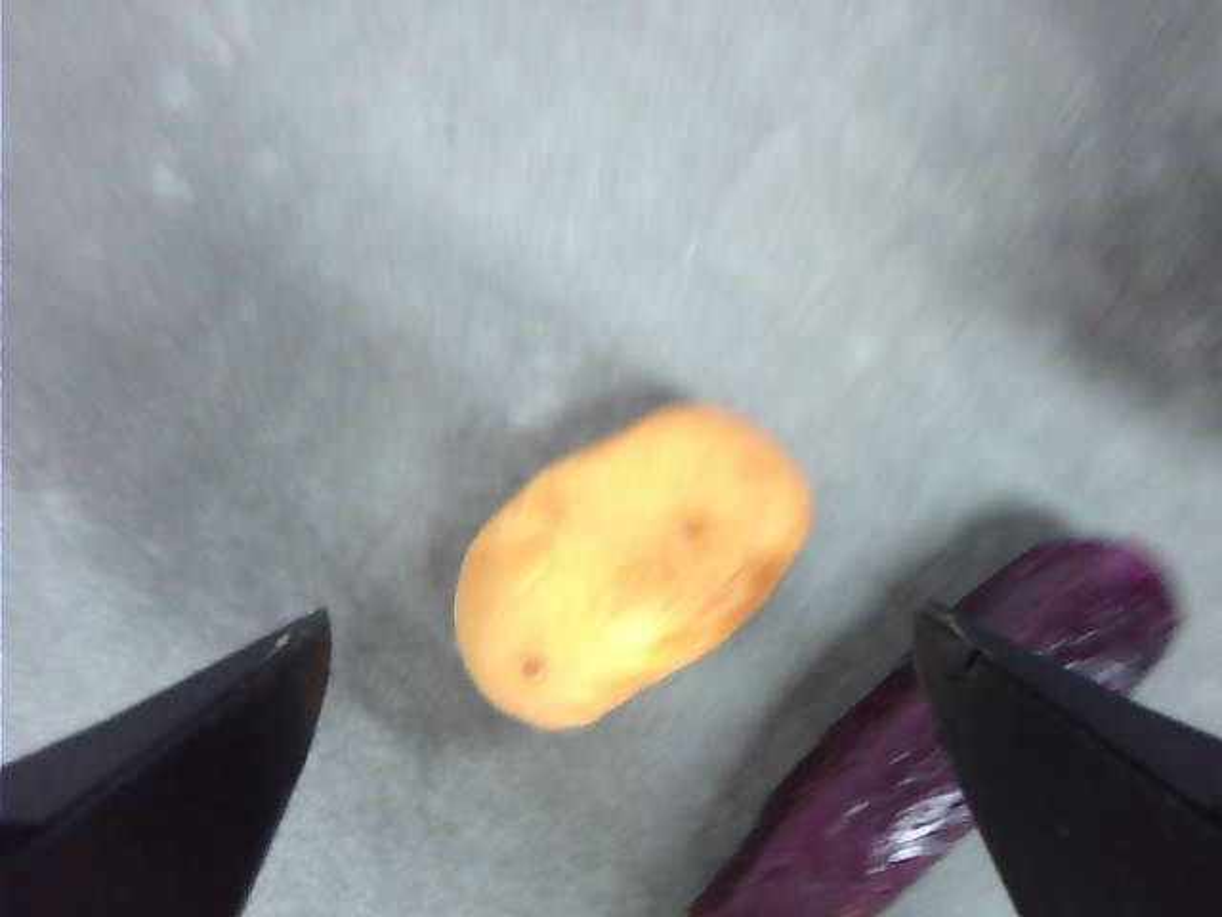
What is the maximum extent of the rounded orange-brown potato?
Taking its longest dimension, the rounded orange-brown potato measures about 94 mm.

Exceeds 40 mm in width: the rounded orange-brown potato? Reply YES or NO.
YES

